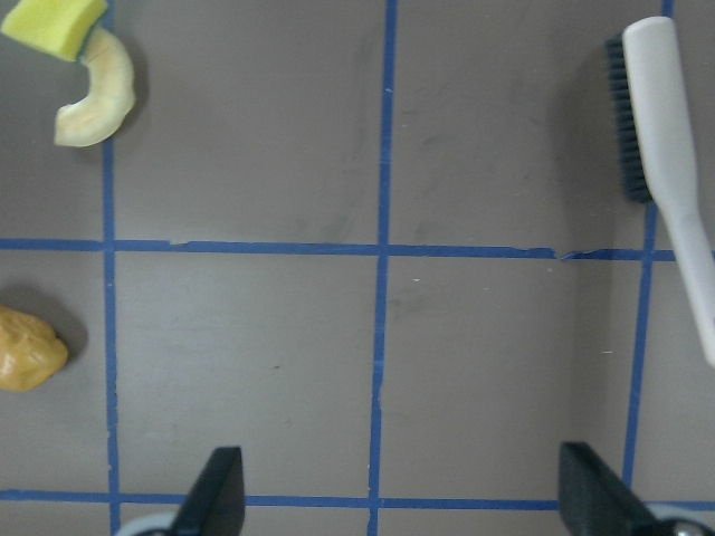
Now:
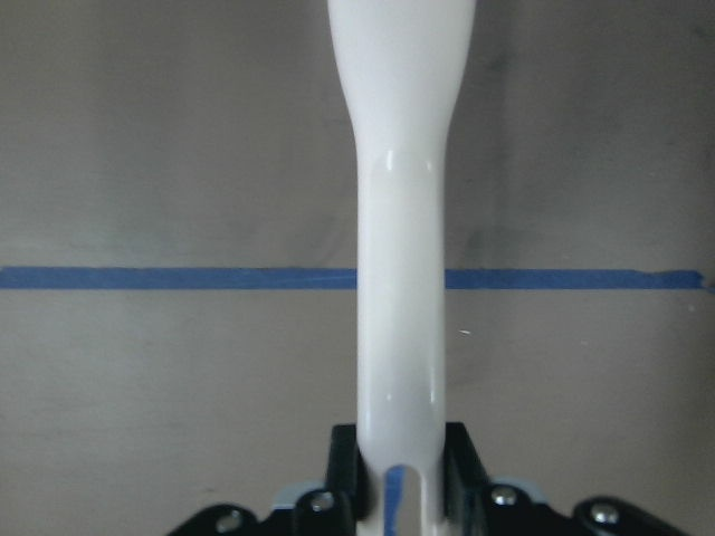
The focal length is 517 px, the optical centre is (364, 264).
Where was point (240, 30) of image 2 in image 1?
[302, 129]
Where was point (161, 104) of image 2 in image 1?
[265, 163]
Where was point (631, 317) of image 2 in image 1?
[515, 275]
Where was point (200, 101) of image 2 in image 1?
[283, 161]
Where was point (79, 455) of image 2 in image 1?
[213, 342]
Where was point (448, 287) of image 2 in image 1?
[407, 255]
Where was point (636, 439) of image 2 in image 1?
[527, 352]
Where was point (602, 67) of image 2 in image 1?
[482, 140]
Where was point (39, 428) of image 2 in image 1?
[195, 326]
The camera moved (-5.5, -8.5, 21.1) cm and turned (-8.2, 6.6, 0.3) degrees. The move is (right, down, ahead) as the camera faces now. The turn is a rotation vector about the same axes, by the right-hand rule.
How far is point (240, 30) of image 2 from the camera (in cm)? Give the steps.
In image 1: (302, 129)
Lens distortion: small
Corrected for the turn = (302, 129) rotated by (8.2, -6.6, -0.3) degrees = (235, 43)
Shift in y = 43 - 30 = 13 px
Pixels from centre = 43 - 264 = -221 px
Depth = (focal length * move down - pixels from centre * move ahead) / shift = (517 * (-8.5) - (-221) * 21.1) / 13 = (-4394.5 - (-4663.1)) / 13 = 268.6 / 13 = 20.7 cm
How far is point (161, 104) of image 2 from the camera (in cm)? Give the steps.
In image 1: (265, 163)
Lens distortion: small
Corrected for the turn = (265, 163) rotated by (8.2, -6.6, -0.3) degrees = (195, 80)
Shift in x = 195 - 161 = 34 px
Pixels from centre = 195 - 364 = -169 px
Depth = (focal length * move right - pixels from centre * move ahead) / shift = (517 * (-5.5) - (-169) * 21.1) / 34 = (-2843.5 - (-3565.9)) / 34 = 722.4 / 34 = 21.2 cm
